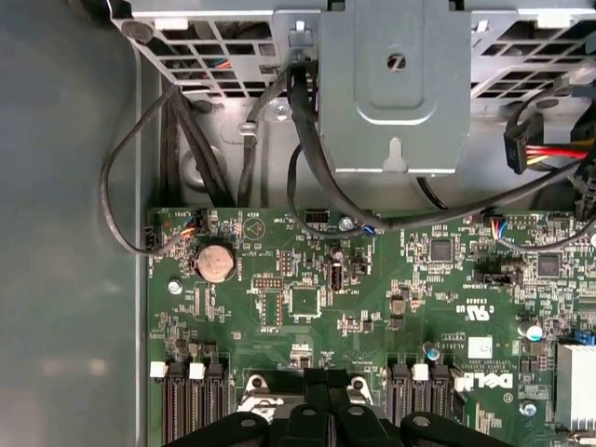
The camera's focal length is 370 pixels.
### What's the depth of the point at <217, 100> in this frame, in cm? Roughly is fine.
About 21 cm from the camera.

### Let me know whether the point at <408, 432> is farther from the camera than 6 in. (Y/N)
N

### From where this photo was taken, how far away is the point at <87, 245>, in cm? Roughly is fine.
Somewhere near 15 cm.

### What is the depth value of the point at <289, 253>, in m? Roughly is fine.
I'd estimate 0.20 m.

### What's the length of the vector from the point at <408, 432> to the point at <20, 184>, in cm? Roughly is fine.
14 cm or so.

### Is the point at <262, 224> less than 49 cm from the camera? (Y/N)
Y

